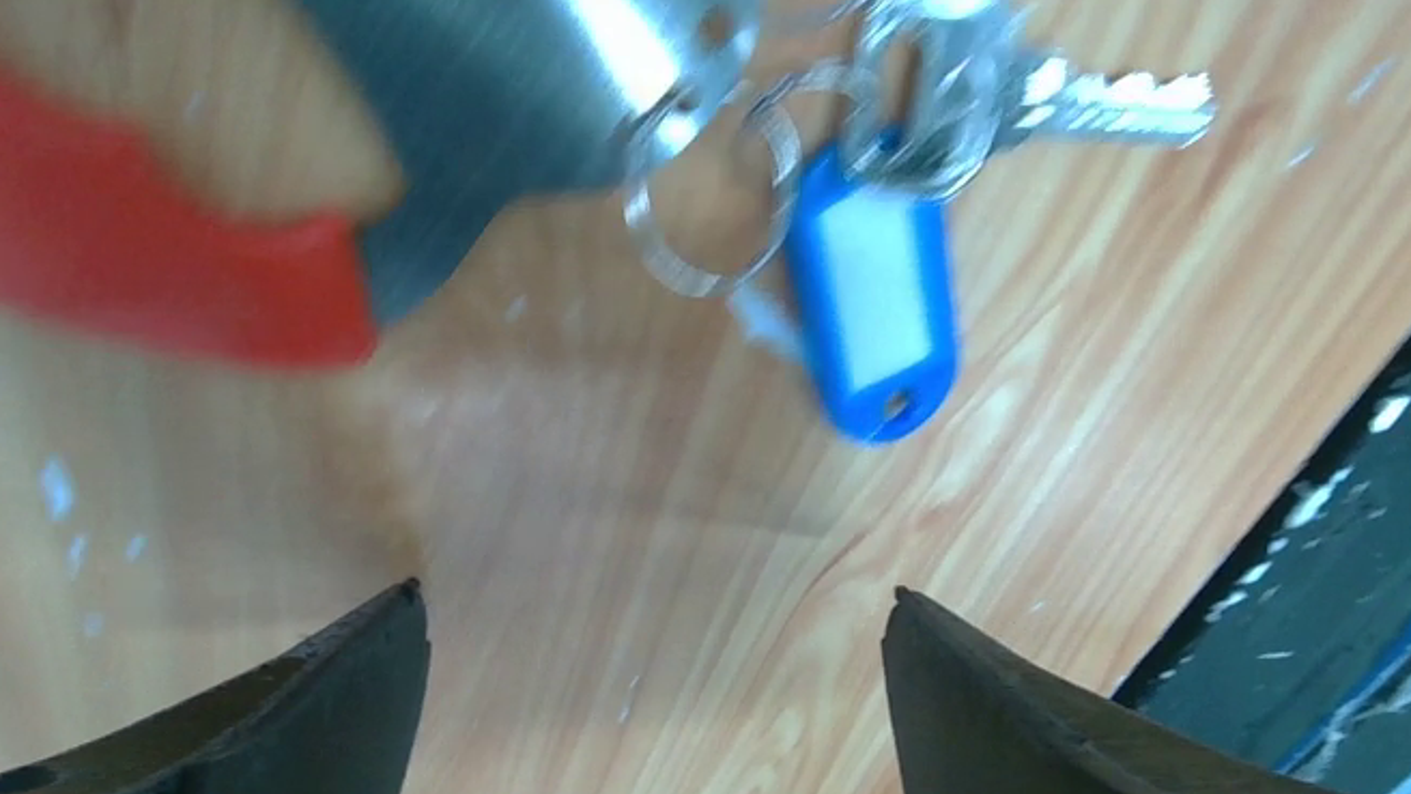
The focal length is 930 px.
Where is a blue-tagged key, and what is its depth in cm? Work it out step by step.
Position in the image: (865, 239)
Edges: (797, 301), (951, 284)
Size in the image = √((951 − 797)² + (301 − 284)²) = 155 px
Real size ≈ 2.2 cm
Depth = focal length × real size ÷ size in the image = 930 × 2.2 ÷ 155 = 13.2 cm
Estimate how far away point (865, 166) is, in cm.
11.8
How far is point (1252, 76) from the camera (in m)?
0.124
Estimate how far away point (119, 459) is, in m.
0.126
